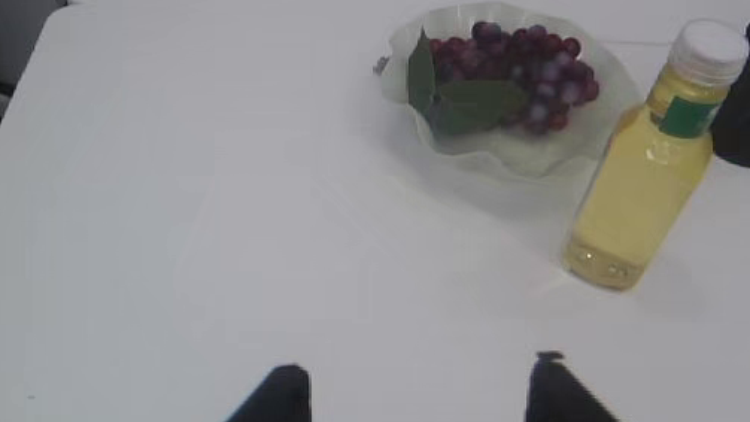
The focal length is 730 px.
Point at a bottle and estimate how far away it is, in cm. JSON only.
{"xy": [655, 161], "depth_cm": 45.2}
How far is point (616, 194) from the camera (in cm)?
48.8
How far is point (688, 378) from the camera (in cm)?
50.2
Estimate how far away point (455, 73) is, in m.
0.560
